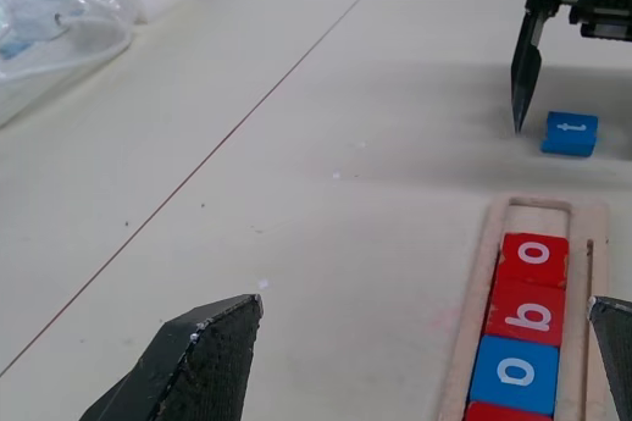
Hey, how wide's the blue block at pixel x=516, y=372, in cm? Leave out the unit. 3.0
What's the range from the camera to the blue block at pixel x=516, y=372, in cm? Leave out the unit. 18.2
